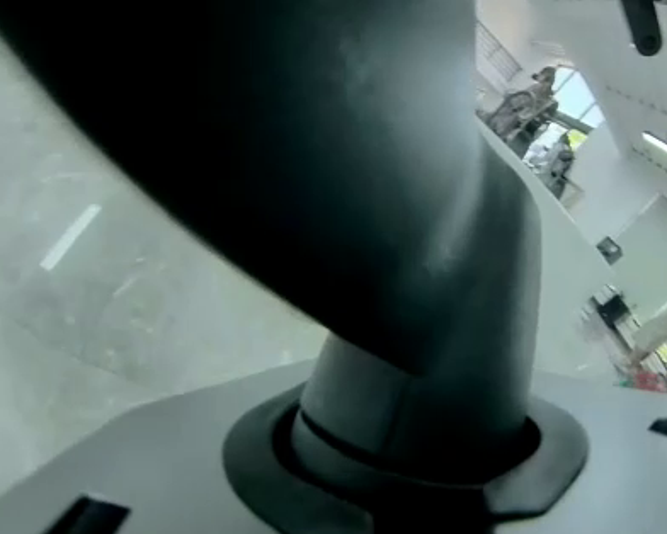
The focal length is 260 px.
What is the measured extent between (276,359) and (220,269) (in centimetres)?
24.6

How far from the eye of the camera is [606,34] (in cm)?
120.1

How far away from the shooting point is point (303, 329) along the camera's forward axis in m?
0.645

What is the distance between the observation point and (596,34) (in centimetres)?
134.6

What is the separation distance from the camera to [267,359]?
555mm

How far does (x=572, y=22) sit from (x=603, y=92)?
153.1 cm

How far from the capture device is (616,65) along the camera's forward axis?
1.466m

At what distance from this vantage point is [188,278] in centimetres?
56.7

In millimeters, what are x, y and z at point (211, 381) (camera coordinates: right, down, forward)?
(-230, 214, 471)

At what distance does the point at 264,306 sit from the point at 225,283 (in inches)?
4.15

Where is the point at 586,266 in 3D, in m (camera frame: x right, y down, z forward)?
(0.949, 0.034, 0.689)

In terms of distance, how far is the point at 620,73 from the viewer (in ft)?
5.032

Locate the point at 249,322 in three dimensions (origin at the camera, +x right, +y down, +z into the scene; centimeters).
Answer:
(-18.8, 12.3, 58.5)

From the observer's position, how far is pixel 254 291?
2.105ft

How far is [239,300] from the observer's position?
0.604 meters
